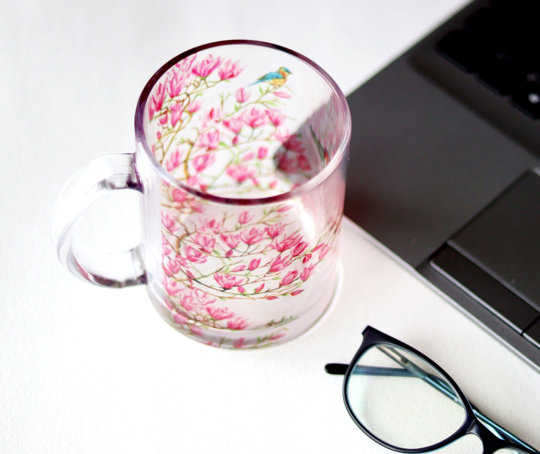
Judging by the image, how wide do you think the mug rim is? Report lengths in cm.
7.2
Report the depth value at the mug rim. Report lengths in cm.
30.5
